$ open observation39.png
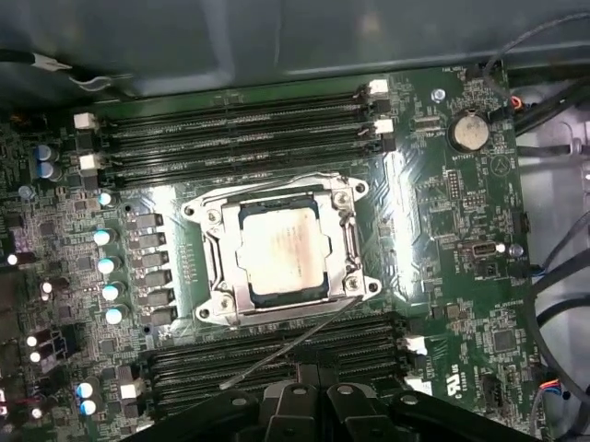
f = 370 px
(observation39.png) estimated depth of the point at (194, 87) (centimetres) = 19.6
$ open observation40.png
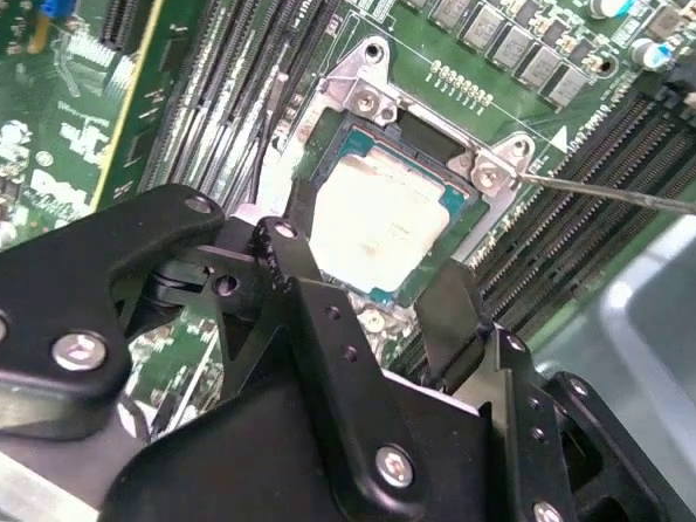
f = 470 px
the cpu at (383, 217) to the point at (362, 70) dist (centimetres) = 4.7
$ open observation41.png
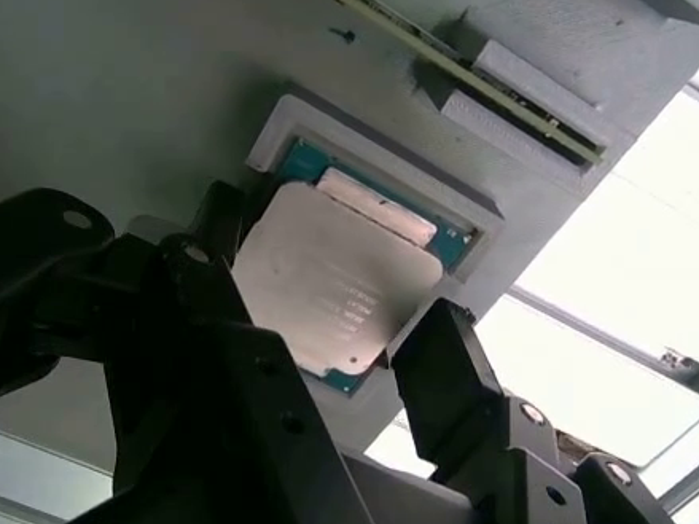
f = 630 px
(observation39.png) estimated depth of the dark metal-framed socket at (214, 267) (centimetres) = 19.8
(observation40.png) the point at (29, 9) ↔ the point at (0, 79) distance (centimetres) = 3.8
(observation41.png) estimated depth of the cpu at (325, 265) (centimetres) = 14.6
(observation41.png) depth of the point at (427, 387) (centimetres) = 14.0
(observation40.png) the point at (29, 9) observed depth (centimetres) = 12.5
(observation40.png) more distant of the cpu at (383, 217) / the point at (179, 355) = point at (179, 355)
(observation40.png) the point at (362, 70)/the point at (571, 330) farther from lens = point at (571, 330)
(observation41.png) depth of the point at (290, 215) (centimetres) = 13.8
